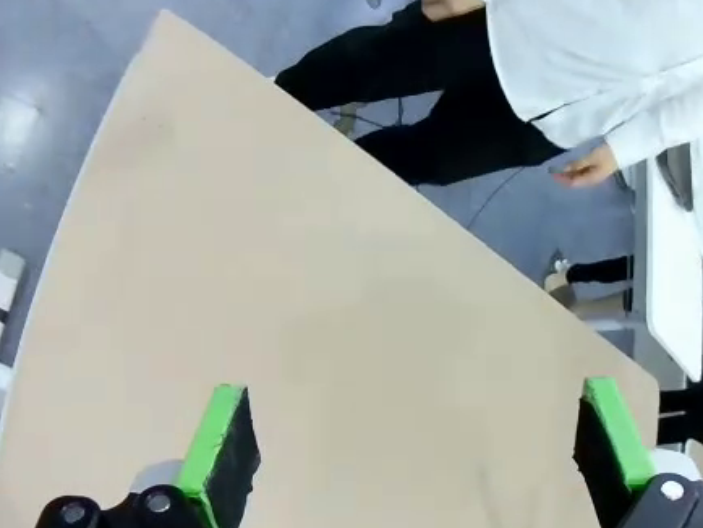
the spot at (161, 36) observed depth: 38 centimeters
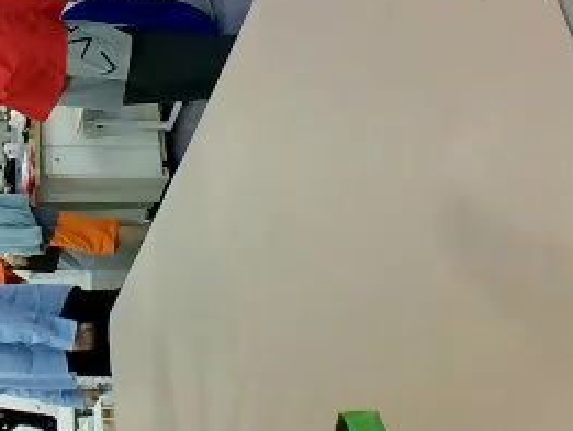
the spot at (435, 119) observed depth: 36 centimeters
